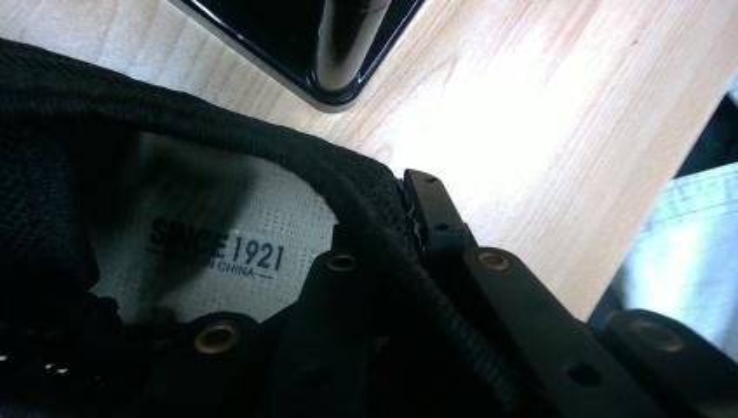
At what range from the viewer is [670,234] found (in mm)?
255

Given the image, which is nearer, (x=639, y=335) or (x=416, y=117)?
(x=639, y=335)

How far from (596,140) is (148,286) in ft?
0.67

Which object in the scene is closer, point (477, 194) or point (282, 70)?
point (282, 70)

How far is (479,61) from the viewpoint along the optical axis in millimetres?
170

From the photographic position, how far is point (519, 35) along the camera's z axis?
0.17 m

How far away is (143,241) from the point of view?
13.6cm

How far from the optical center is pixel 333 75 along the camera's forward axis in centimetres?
13.0

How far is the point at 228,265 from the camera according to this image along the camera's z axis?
0.470ft

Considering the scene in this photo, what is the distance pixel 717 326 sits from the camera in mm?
253

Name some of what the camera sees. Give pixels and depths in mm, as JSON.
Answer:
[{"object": "printed insole", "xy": [209, 242], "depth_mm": 142}]

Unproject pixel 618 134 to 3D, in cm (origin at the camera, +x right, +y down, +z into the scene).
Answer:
(12.3, -3.7, 18.4)

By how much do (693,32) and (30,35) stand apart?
0.29 m

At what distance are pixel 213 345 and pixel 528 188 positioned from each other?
0.16m

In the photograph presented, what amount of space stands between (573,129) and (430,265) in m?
0.14

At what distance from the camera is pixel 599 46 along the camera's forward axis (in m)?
0.18

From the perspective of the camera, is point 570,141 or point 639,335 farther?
point 570,141

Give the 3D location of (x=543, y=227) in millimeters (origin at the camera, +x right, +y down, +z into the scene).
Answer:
(83, 8, 179)
